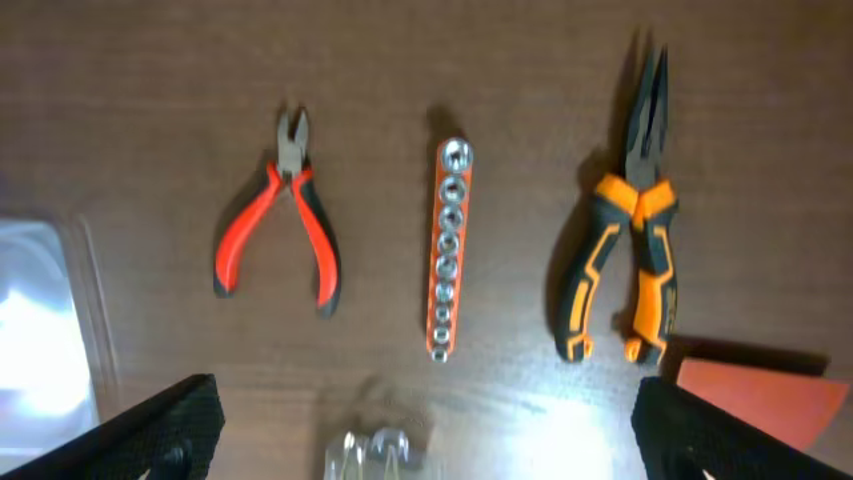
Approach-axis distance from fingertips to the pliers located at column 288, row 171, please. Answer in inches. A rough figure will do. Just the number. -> 6
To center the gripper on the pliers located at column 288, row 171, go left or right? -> left
